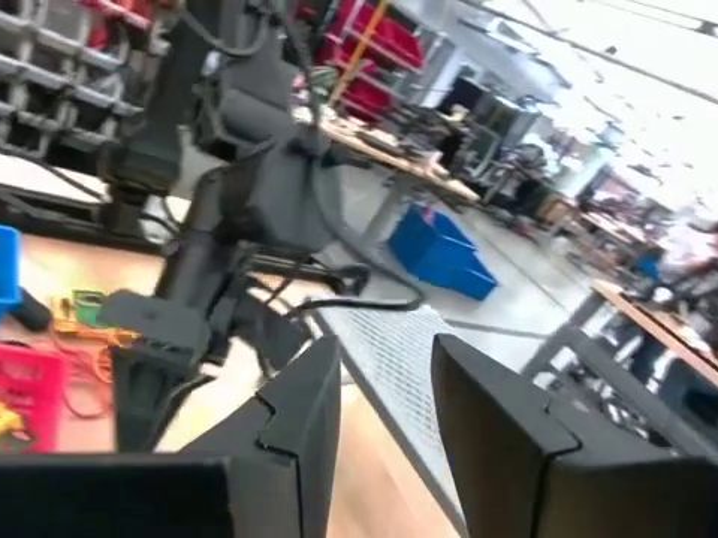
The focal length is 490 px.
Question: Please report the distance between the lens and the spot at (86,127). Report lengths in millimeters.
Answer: It's about 1882 millimeters away.

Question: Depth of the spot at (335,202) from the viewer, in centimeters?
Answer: Approximately 30.2 centimeters.

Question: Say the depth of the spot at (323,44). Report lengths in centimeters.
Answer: It's about 455.1 centimeters away.

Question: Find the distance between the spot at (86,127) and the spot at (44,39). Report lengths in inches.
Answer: That's roughly 13.0 inches.

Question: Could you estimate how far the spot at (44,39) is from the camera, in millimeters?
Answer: Estimated at 1716 millimeters.

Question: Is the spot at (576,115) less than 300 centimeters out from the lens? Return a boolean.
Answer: false

